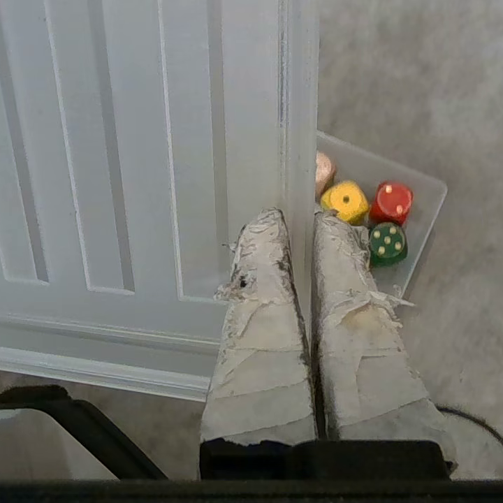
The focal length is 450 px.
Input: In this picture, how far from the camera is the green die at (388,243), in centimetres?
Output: 58.6
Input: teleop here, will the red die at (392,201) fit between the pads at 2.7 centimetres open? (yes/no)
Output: no
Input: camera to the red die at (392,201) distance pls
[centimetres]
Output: 59.6
